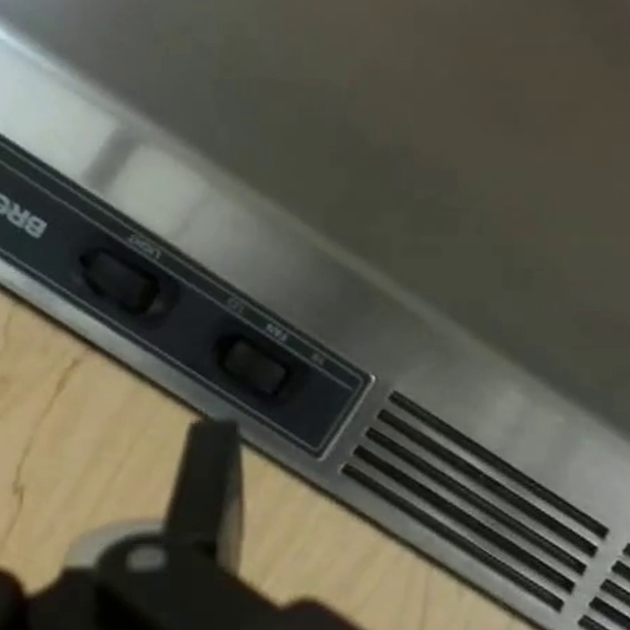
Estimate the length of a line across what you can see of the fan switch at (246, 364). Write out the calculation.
Actual size ≈ 2.1 cm
Edges: (221, 349), (284, 386)
Apparent size = √((284 - 221)² + (386 - 349)²) = 73 px
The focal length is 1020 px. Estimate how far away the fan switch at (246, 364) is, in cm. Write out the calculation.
Distance = focal length × actual size / apparent size = 1020 × 2.1 / 73 = 29.3 cm
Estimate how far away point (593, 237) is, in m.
0.276
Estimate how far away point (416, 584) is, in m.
0.310
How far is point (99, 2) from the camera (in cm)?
28.1
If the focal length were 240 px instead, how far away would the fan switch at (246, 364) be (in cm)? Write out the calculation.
Distance = focal length × actual size / apparent size = 240 × 2.1 / 73 = 6.9 cm
